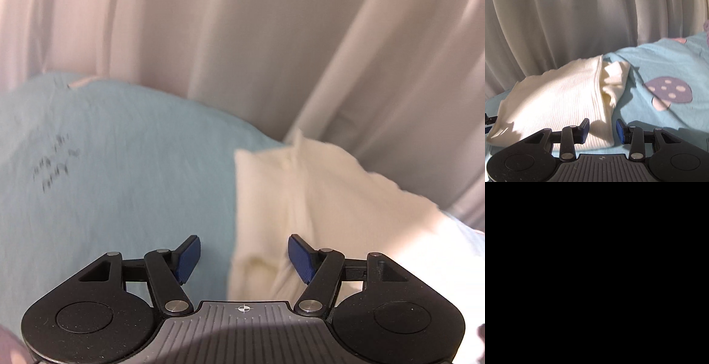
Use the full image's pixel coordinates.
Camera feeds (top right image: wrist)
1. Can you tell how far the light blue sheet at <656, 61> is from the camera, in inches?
Along the camera's viewing axis, the light blue sheet at <656, 61> is 10 in out.
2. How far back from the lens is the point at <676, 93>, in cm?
From the viewpoint of this photo, the point at <676, 93> is 17 cm away.
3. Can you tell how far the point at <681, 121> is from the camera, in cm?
The camera sees the point at <681, 121> at a depth of 13 cm.
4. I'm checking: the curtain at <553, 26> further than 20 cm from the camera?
Yes
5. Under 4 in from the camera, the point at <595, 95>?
No
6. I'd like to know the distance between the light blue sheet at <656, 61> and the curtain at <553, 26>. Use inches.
Measured point to point, the light blue sheet at <656, 61> and the curtain at <553, 26> are 14 in apart.
